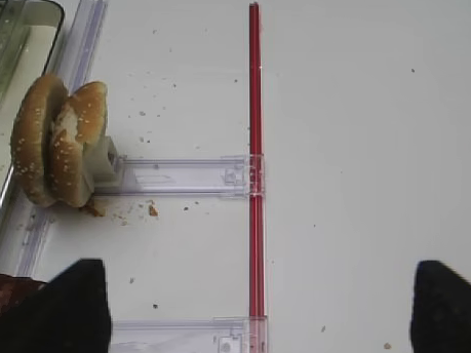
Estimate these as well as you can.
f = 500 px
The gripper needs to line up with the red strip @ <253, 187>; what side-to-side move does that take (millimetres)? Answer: left by 4 millimetres
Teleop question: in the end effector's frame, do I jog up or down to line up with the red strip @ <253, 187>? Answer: down
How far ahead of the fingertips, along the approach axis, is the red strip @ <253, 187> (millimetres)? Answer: 268 millimetres
